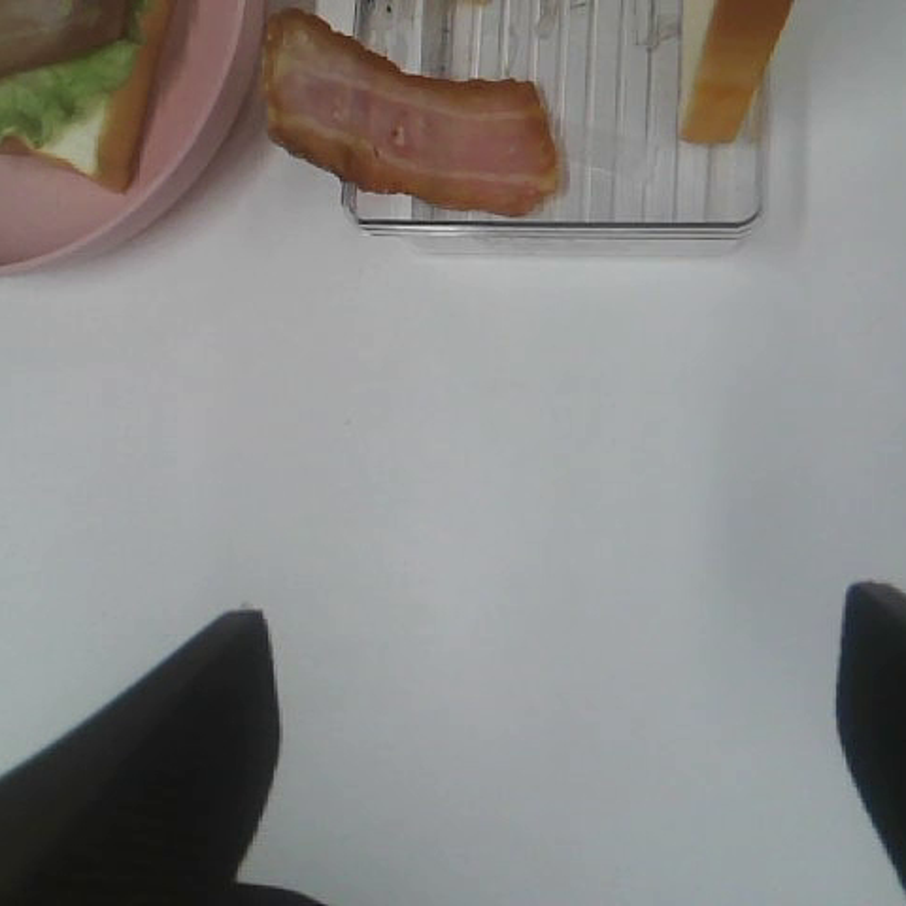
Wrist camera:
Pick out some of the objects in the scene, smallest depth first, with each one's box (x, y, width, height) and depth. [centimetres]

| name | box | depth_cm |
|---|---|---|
| bread slice | [680, 0, 113, 143] | 26.1 |
| bacon slice | [262, 9, 297, 206] | 28.4 |
| bread slice | [2, 0, 172, 193] | 34.6 |

